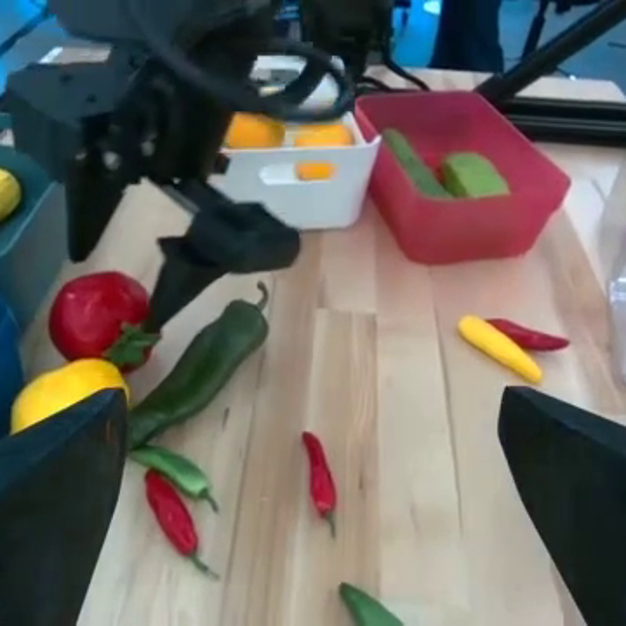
(1) To bring the yellow fruit at (x=66, y=385) and the gripper together by moving only the gripper, which way should it go in the camera view: right or left?
Solution: left
(2) Which side edge of the image is the red chili at (x=166, y=503) not close to, left or right?
Solution: right
(3) Relative to the yellow fruit at (x=66, y=385), does the gripper go away from or toward it when sliding slightly right in the camera's view?
Solution: away from
(4) Would it be wrong to say the gripper is to the left of the red chili at (x=166, y=503) in the wrist camera image?
Solution: yes
(5) Asked which side of the red pepper at (x=324, y=496) the dark green pepper at (x=228, y=339) is on, which answer would be a lie, left or right?
Solution: right
(6) When swapping the red pepper at (x=324, y=496) and the dark green pepper at (x=228, y=339), which object travels toward the right of the frame: the red pepper at (x=324, y=496) or the dark green pepper at (x=228, y=339)?
Solution: the dark green pepper
